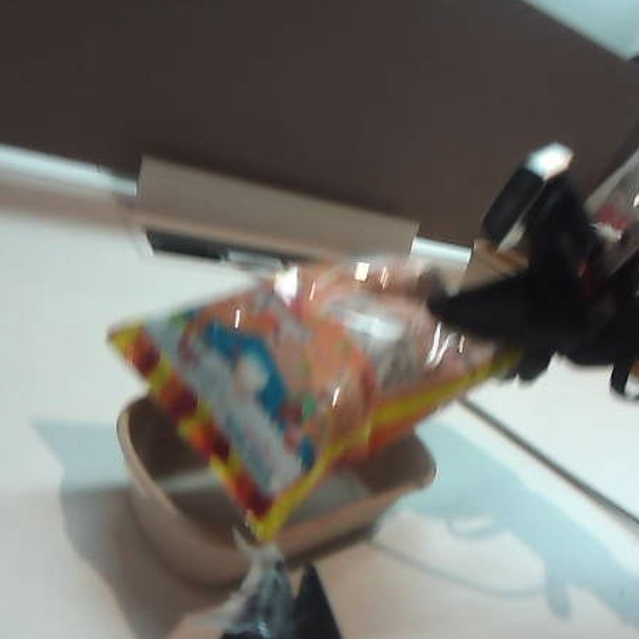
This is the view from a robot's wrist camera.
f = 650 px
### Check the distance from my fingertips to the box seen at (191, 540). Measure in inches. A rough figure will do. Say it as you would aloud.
eight inches

